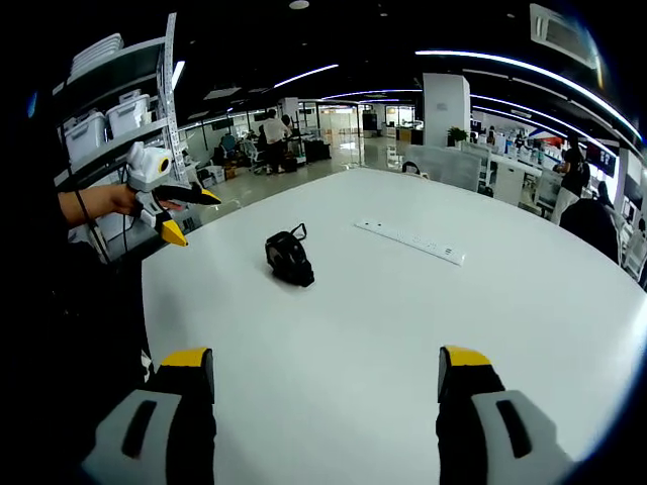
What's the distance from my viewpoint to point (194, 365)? Point (194, 365) sits about 0.07 m away.
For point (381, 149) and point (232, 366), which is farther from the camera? Point (381, 149) is further.
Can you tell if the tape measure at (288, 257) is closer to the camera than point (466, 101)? Yes.
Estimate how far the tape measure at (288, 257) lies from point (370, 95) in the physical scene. Approximately 6.49 m.
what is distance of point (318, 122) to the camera Estimated at 5.33 m.
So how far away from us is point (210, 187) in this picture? Approximately 4.13 m.
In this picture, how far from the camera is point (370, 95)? Point (370, 95) sits about 4.91 m away.
